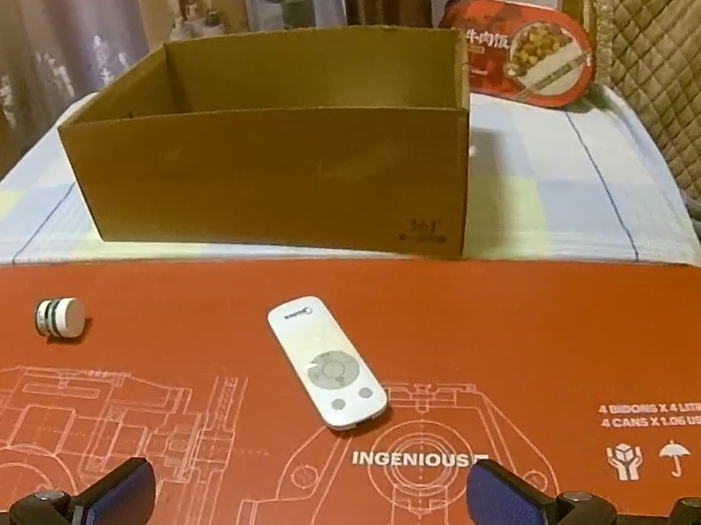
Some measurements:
Query: Which would take more copies to span the length of a table: the white remote near [347, 395] or the cardboard box near [327, 138]?
Result: The white remote
Query: With only a small cloth at hand, which would be easier to cover completely, the cardboard box near [327, 138] or the white remote near [347, 395]?
Result: The white remote
